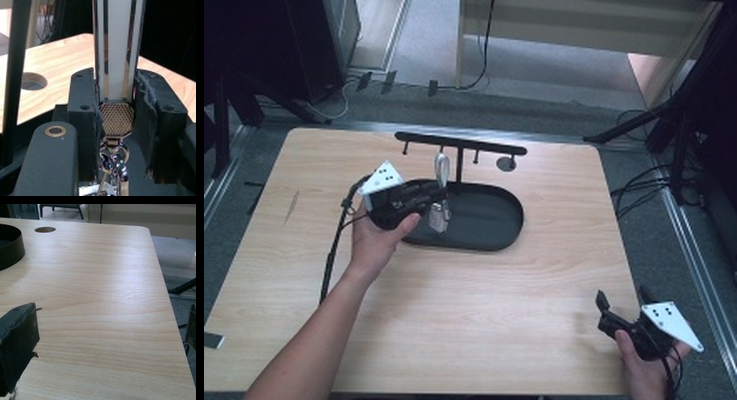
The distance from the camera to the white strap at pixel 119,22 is 87 mm.
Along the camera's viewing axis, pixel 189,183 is 76 mm out.
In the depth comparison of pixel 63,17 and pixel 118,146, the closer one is pixel 118,146.
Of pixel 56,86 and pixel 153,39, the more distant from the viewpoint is pixel 153,39.
